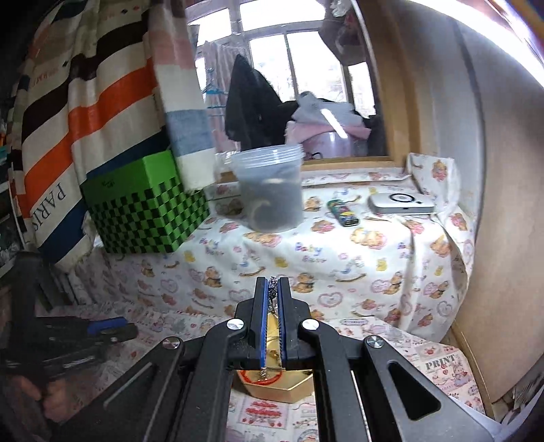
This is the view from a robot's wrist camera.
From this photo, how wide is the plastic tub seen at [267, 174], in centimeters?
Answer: 7.6 cm
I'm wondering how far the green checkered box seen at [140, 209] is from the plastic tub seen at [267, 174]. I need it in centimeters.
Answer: 17.1 cm
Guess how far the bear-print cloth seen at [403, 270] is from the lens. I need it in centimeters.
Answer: 24.2 cm
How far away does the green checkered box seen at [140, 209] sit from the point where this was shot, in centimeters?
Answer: 23.4 cm
